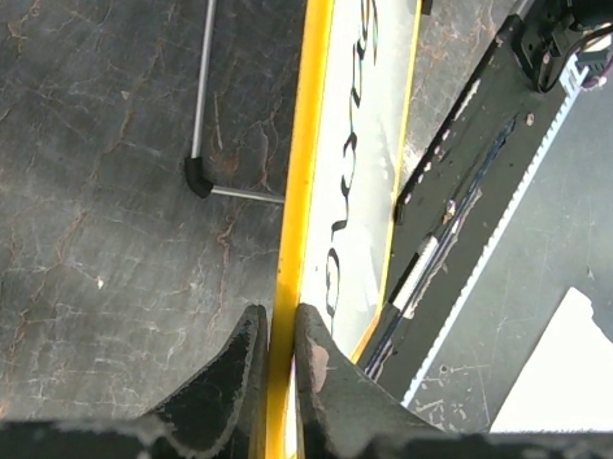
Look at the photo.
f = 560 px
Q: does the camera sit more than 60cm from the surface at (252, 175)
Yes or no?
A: No.
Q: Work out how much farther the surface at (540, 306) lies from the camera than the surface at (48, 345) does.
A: Roughly 30.3cm.
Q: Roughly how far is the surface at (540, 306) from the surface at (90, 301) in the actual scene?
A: Roughly 47.5cm.
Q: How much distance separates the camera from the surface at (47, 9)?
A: Roughly 27.9cm.
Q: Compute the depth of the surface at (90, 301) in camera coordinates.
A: Roughly 31.1cm.
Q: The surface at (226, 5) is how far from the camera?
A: Roughly 33.8cm.
